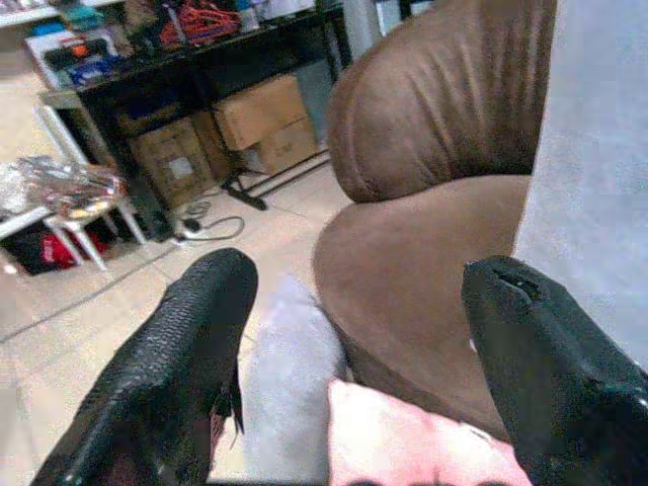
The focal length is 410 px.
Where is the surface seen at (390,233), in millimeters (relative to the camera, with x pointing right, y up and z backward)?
(105, 16, -711)

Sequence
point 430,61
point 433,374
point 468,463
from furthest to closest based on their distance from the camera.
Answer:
point 430,61, point 433,374, point 468,463

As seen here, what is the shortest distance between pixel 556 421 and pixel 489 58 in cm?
86.8

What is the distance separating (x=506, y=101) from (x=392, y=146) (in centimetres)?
23.2

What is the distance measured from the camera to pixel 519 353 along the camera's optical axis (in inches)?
2.99

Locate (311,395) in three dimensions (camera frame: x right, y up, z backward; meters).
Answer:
(-0.025, -0.214, -0.582)

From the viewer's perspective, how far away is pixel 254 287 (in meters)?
0.105

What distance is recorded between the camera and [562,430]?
0.216 ft

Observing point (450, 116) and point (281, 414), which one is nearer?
point (281, 414)

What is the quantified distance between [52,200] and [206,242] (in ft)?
2.010

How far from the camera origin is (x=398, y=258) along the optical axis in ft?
2.114

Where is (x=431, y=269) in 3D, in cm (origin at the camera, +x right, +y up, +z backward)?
(14.8, -3.9, -60.0)

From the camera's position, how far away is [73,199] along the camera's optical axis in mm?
1661

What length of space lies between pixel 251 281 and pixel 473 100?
835mm

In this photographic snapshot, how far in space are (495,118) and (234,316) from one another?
2.787ft

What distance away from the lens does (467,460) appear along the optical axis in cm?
43.5

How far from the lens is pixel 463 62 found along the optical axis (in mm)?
813

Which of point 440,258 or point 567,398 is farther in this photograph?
point 440,258

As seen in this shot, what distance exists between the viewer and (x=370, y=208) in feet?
2.803

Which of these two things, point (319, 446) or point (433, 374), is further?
point (319, 446)

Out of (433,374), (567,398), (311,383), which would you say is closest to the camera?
(567,398)

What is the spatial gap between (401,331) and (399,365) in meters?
0.043

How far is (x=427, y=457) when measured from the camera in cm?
45.4
